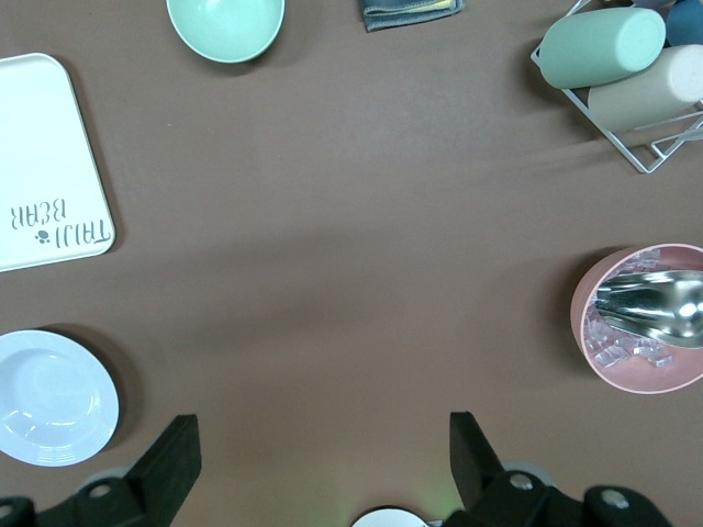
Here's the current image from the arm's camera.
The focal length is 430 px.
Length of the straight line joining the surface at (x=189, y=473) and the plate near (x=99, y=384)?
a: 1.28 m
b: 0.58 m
b
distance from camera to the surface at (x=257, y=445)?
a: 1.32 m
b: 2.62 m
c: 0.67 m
c
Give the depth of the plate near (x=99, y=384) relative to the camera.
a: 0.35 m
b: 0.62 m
b
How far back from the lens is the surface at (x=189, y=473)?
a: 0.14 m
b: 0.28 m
a
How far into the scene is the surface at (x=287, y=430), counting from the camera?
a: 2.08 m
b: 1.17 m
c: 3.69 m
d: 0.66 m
d
